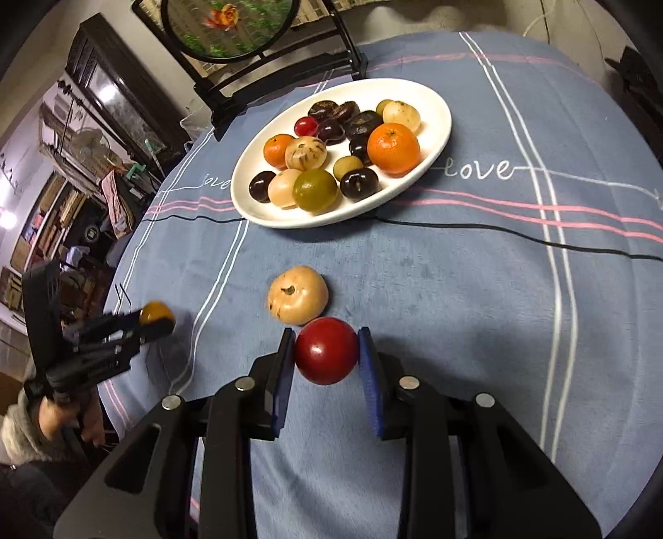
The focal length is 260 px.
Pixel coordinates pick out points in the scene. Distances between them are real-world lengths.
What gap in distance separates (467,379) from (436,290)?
0.062 metres

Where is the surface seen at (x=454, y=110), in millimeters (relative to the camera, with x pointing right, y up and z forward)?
(143, 182, 222)

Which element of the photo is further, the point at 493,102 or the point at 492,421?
the point at 493,102

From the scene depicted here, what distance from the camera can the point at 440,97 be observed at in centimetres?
20.1

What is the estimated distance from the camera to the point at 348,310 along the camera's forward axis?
182 millimetres

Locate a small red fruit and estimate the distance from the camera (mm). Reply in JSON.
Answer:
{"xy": [326, 350], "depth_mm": 105}

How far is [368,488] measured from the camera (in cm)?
11.6

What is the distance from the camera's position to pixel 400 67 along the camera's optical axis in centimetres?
31.2

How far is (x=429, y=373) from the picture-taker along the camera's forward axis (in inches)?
5.42

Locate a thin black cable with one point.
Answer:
(497, 229)

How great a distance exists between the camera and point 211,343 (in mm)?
224

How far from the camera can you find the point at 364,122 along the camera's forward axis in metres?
0.235

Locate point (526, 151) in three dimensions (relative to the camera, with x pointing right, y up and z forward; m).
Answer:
(0.182, 0.110, 0.162)

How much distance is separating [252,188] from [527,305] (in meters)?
0.270

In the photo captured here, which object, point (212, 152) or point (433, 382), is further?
point (212, 152)

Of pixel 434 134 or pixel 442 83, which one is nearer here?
pixel 434 134

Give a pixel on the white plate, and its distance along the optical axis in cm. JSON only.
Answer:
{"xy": [439, 124], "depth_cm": 19.9}

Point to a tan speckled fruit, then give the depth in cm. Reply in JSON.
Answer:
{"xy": [297, 294], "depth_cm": 17.8}

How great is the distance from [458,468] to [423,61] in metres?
0.510

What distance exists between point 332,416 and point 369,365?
88 mm

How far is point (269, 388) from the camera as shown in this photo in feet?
0.237
